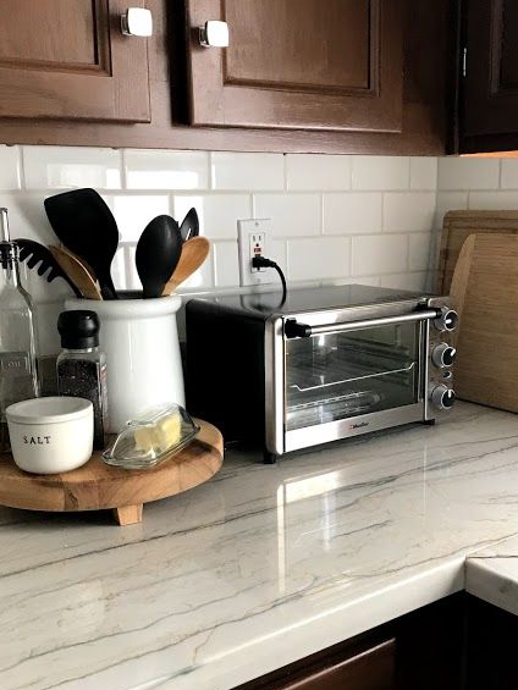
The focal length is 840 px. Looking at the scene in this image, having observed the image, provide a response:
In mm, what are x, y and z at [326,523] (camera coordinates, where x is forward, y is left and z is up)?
(1089, -89, -235)

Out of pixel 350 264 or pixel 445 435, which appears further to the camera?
pixel 350 264

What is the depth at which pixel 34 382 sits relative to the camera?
1.29 m

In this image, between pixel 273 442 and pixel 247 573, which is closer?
pixel 247 573

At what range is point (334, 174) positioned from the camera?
166 cm

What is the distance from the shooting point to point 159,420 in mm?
1169

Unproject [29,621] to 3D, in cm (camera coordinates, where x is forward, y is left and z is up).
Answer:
(85, 23, -28)

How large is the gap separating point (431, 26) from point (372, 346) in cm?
54

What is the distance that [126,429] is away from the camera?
46.0 inches

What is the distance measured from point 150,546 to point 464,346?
0.86m

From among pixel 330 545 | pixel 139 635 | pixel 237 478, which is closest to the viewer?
pixel 139 635

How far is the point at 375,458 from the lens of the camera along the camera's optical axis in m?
1.35

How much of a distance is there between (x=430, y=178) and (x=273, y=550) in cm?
106

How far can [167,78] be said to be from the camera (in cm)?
115

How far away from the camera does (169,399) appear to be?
1.28 meters

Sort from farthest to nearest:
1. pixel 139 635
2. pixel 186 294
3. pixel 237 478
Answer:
pixel 186 294
pixel 237 478
pixel 139 635

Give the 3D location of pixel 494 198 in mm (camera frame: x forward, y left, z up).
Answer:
(1684, -476, 296)

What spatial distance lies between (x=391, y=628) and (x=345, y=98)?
0.78 meters

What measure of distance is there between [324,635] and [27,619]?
305 millimetres

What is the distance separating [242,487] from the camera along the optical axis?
1.23m

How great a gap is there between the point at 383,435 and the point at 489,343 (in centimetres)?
31

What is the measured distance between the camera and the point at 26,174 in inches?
51.7
